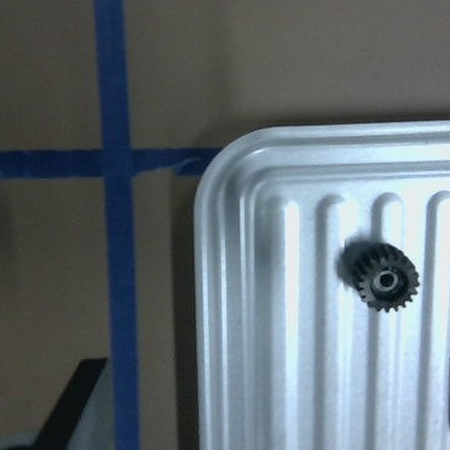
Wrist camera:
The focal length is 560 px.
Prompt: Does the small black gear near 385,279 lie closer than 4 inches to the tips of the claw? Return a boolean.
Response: true

